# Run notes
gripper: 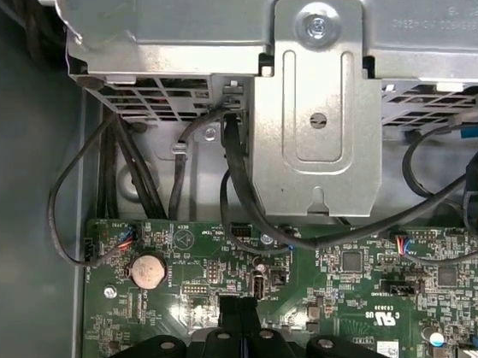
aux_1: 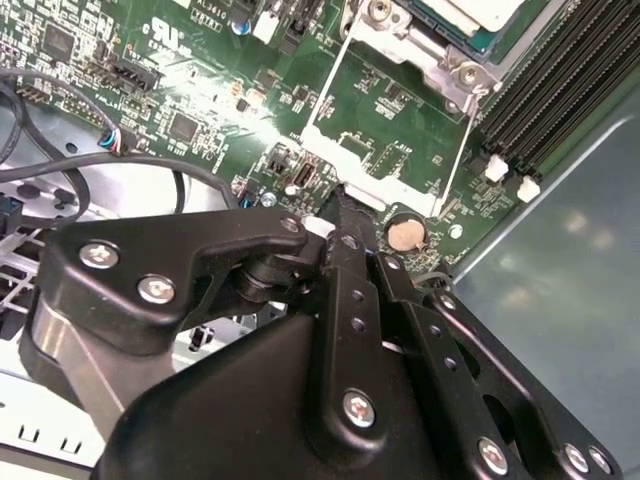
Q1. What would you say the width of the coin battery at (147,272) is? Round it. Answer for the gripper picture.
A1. I'd say 2cm.

